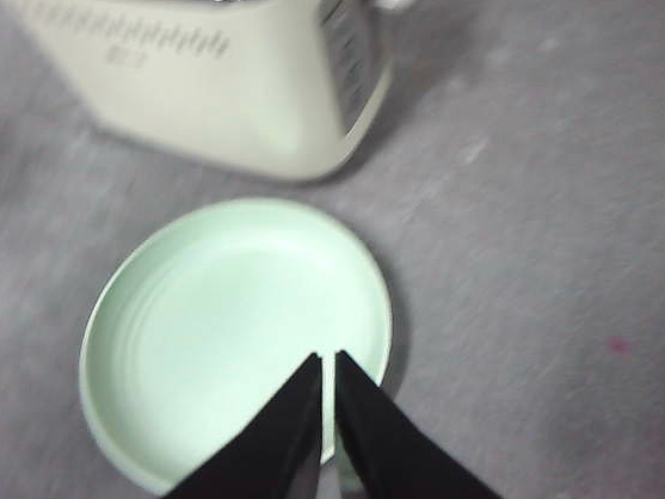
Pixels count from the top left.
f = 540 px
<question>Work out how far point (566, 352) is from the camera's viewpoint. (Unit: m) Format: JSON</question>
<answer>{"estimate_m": 0.329}</answer>
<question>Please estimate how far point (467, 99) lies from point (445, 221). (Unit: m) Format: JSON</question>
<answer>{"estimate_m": 0.119}</answer>
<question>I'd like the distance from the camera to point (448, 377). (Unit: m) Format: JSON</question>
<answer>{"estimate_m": 0.332}</answer>
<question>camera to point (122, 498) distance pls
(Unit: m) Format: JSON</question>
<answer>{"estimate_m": 0.325}</answer>
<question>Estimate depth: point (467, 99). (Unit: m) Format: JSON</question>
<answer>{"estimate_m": 0.440}</answer>
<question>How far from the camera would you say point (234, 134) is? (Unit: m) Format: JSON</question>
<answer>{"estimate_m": 0.373}</answer>
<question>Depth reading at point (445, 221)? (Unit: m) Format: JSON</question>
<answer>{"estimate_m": 0.387}</answer>
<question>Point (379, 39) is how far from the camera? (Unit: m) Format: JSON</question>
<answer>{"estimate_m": 0.379}</answer>
